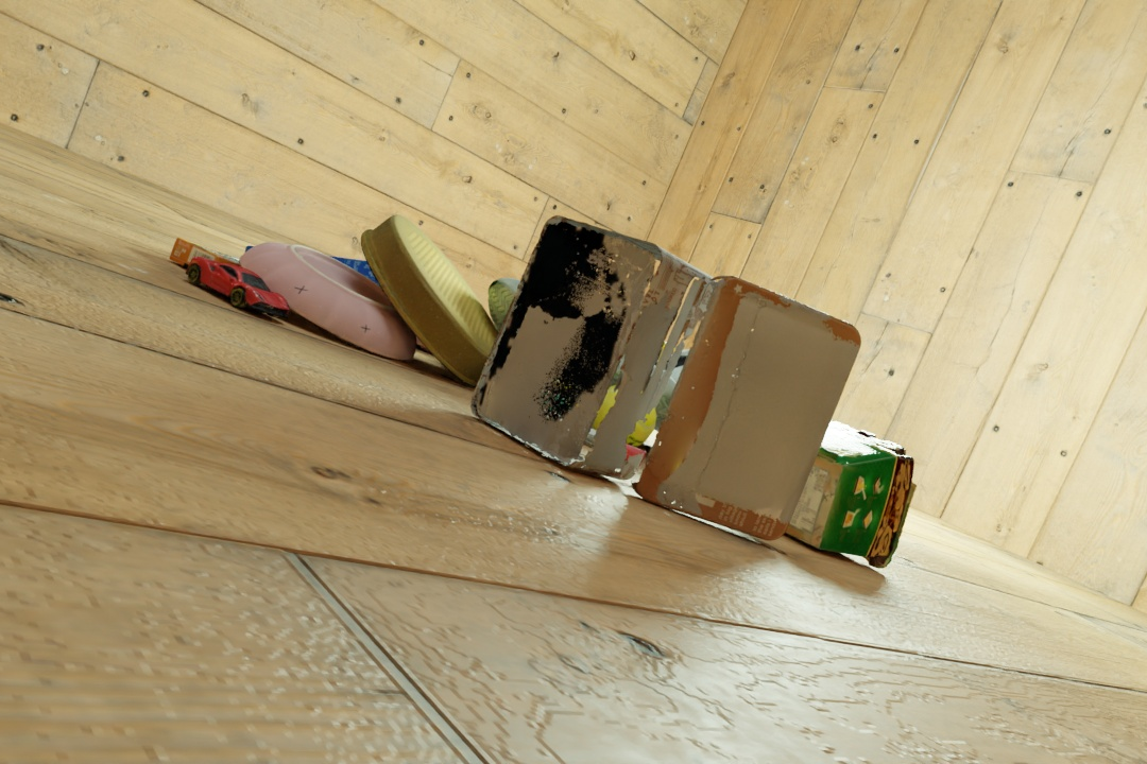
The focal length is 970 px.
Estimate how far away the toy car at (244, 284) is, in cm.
85.3
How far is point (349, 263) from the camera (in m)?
1.10
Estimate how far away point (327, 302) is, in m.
0.94
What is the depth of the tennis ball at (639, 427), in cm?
97.0
